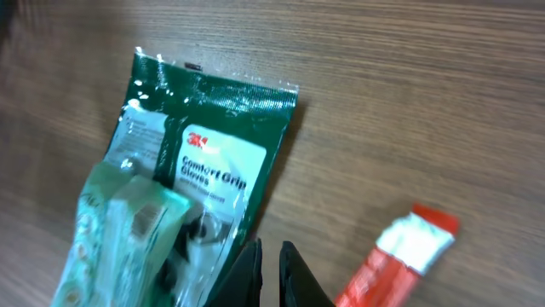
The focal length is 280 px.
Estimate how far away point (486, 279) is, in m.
0.14
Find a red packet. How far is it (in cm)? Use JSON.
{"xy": [413, 241], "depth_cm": 14.3}
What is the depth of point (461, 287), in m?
0.14
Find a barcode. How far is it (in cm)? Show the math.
Position in the image: (146, 217)
Opposite edges: (135, 236), (152, 205)
Size in the image = sqrt((152 - 135)^2 + (236 - 205)^2) = 35 px
Real size: about 2.0 cm
Distance from the camera = focal length * real size / size in the image = 280 * 2.0 / 35 = 16.0 cm
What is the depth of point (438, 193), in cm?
15.3
